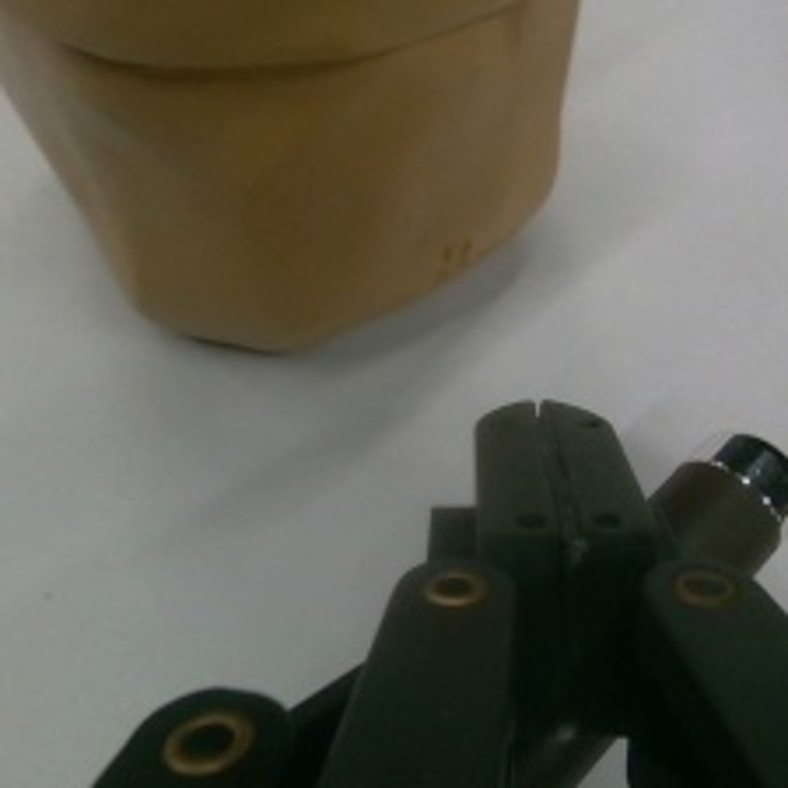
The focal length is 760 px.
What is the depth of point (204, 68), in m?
0.072
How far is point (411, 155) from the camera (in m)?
0.093
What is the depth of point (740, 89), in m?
0.177
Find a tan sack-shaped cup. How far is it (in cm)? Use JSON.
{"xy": [299, 148], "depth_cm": 8.3}
